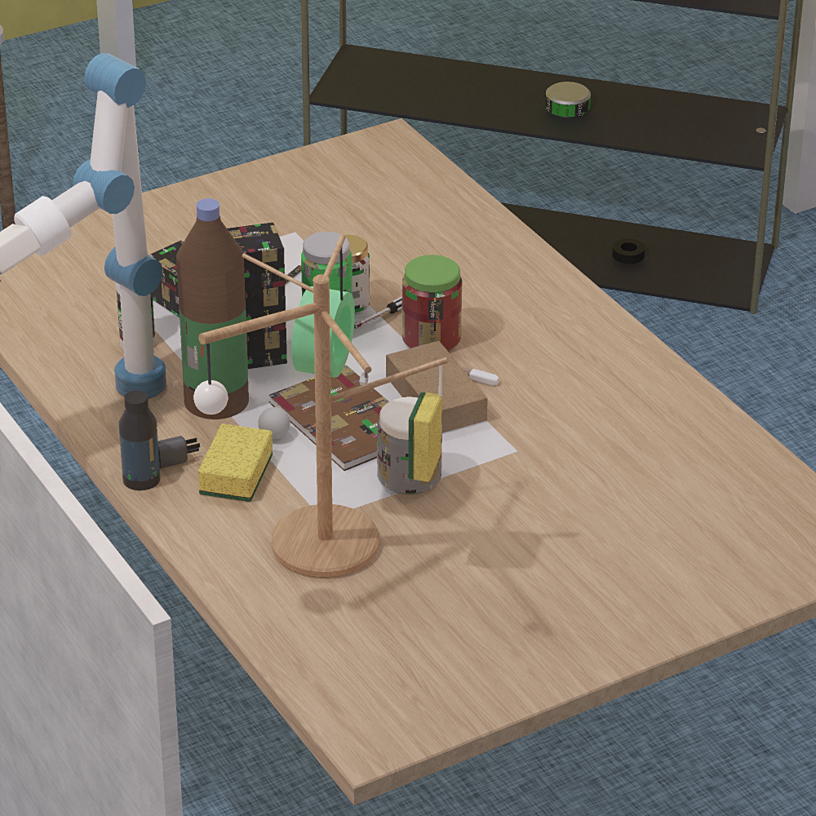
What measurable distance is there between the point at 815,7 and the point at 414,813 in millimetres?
1913

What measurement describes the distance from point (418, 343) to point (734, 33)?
2480 mm

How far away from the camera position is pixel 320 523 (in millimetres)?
3344

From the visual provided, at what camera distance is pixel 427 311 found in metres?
3.668

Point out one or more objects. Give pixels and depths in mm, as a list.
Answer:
- jar [432,302]: 3658 mm

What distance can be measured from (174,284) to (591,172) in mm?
1871

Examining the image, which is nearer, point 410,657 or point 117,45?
point 410,657

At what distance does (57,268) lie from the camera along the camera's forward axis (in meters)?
3.889

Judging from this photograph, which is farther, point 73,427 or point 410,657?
point 73,427

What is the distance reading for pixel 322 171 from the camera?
13.499 ft

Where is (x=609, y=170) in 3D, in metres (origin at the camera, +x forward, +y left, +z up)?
(5.470, -0.412, 0.486)

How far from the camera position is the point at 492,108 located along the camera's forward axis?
5.042 m

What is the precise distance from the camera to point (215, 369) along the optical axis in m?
3.540

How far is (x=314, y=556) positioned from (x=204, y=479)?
203mm

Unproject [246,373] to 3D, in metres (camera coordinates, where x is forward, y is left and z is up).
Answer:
(3.587, 0.217, 0.047)

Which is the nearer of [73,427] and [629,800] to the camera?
[73,427]

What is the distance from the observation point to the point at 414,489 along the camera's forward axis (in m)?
3.445

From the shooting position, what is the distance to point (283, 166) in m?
4.126
